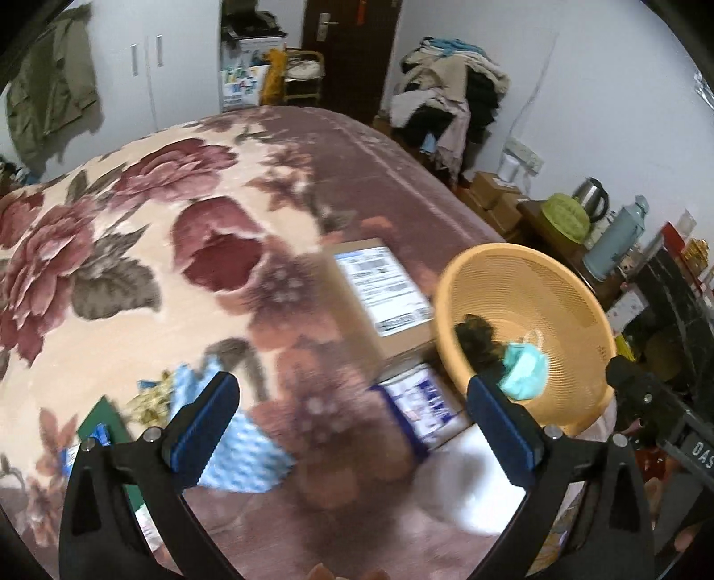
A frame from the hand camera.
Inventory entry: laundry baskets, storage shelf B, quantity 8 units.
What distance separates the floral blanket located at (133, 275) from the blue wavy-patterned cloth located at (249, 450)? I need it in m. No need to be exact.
around 0.36 m
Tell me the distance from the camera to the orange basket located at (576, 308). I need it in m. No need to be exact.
around 0.32 m
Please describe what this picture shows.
The picture shows a gripper above a bed with a floral cover, on which a cardboard box, a round basket, a blue cloth and other small items are placed in a cluttered room.
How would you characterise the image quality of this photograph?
Somewhat soft and slightly blurred.
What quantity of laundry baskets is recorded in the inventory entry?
The recorded quantity is 8 units.
